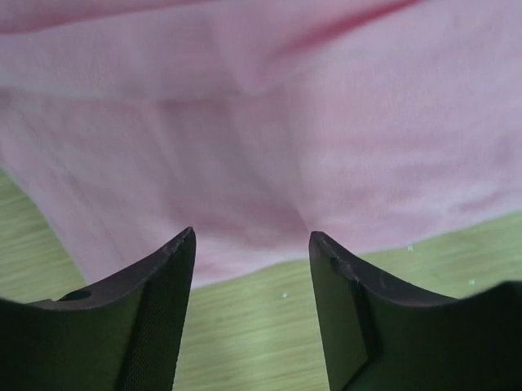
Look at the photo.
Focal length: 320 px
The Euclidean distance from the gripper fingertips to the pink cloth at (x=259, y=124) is 5.2 centimeters.
